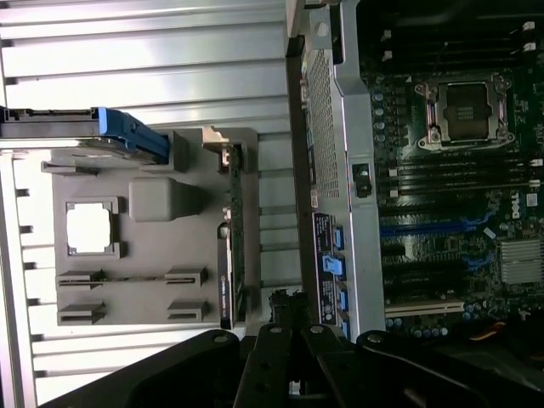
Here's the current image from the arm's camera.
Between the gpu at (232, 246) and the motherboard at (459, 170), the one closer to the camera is the gpu.
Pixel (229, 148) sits 27.4cm from the camera.
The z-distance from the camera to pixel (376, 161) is 34.0cm.
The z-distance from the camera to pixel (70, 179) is 35.0cm.
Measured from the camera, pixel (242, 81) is 35.7cm away.
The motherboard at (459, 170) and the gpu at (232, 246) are 24.5cm apart.
